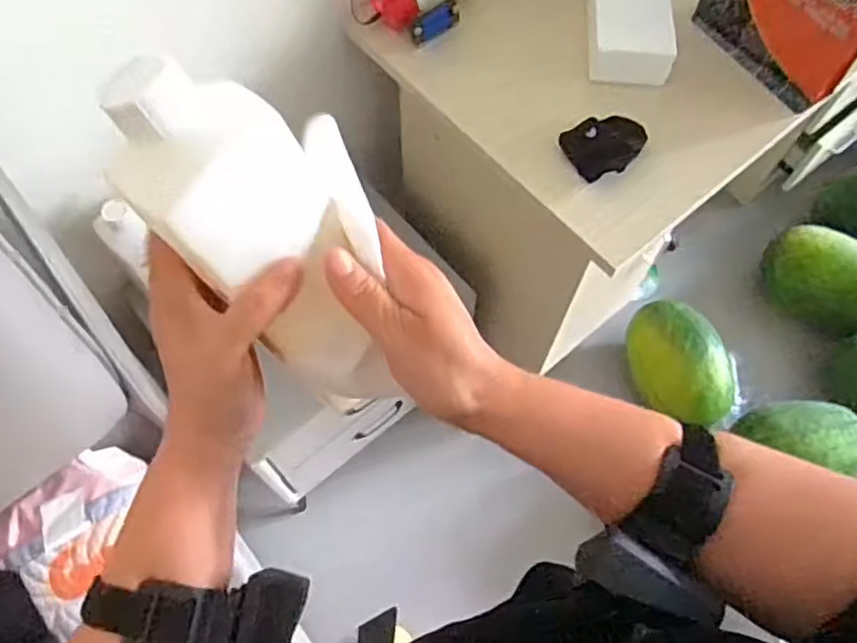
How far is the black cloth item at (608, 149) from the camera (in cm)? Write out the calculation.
Edges: (571, 164), (642, 125)
Physical span ≈ 11.3 cm
Span in pixels = √((642 - 571)² + (164 - 125)²) = 81 px
Focal length ≈ 680 px
Depth = focal length · physical span / span in pixels = 680 · 11.3 / 81 = 94.9 cm
